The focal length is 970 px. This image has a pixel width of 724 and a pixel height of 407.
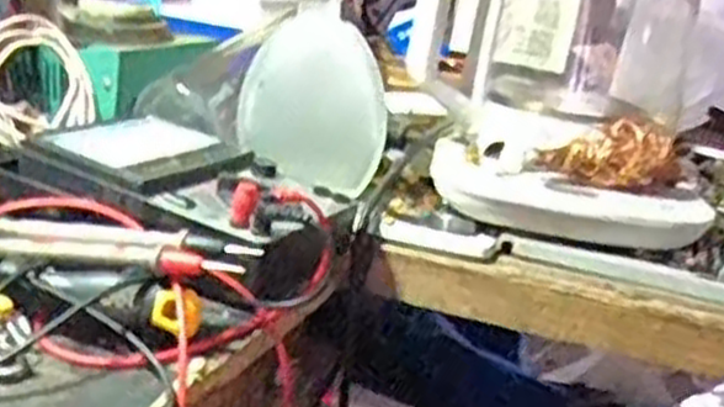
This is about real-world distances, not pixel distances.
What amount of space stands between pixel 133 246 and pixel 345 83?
0.714 feet

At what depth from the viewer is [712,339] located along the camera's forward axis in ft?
1.720

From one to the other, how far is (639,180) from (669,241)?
1.81 inches

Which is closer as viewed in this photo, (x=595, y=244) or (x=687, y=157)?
(x=595, y=244)

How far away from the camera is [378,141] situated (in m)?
0.618

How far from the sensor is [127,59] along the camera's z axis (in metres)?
0.647

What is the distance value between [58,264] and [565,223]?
0.284m

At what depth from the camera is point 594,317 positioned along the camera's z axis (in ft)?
1.760

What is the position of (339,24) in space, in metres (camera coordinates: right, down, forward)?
(-0.014, -0.112, 0.598)

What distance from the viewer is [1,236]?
1.534ft

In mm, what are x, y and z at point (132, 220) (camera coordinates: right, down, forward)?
(-116, 9, 483)

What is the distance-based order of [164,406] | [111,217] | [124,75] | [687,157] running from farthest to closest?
1. [687,157]
2. [124,75]
3. [111,217]
4. [164,406]

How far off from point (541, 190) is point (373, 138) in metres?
0.111

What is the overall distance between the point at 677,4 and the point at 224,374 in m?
0.447

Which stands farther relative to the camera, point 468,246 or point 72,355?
point 468,246

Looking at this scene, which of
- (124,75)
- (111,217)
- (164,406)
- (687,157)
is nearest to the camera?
(164,406)

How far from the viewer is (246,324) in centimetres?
47.0

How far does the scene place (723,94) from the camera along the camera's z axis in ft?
2.453

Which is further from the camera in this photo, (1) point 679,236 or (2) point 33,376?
(1) point 679,236

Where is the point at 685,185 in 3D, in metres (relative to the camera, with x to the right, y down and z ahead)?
(0.205, -0.012, 0.629)

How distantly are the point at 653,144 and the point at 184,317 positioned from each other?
31.2 cm

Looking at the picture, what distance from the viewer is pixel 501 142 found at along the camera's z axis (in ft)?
2.061

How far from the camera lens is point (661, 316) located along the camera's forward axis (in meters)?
0.532
